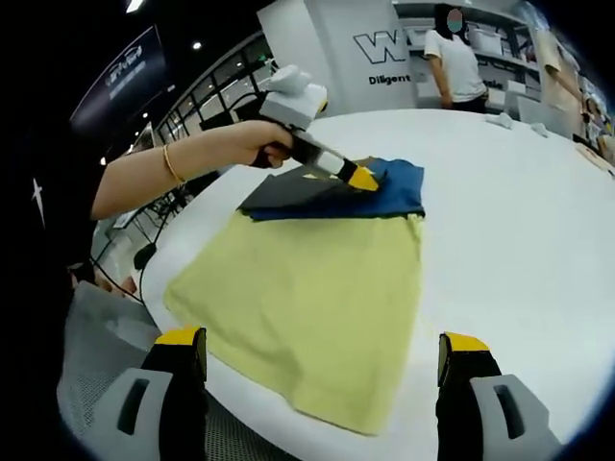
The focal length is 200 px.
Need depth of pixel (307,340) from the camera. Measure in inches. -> Roughly 6.5 inches.
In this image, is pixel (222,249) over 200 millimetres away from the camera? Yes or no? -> Yes
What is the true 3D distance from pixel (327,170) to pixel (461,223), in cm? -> Close to 18.1 centimetres.
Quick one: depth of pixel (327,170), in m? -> I'd say 0.230 metres.
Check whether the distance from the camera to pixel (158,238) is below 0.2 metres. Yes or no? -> No
